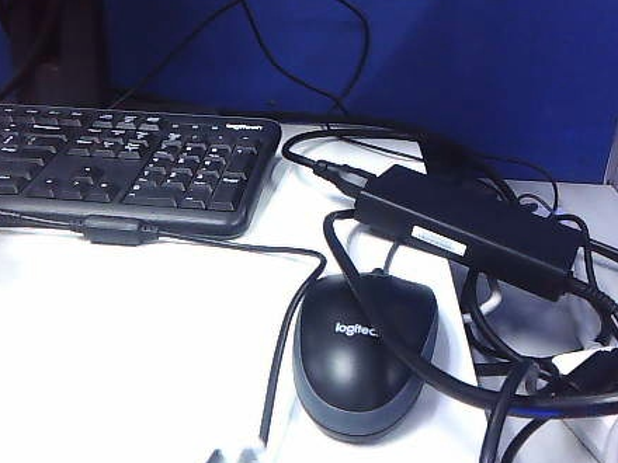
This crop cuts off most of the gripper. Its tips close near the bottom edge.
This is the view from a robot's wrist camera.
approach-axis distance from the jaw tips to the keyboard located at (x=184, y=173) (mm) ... 321
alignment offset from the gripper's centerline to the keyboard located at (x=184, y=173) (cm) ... left: 7.0, then down: 12.5
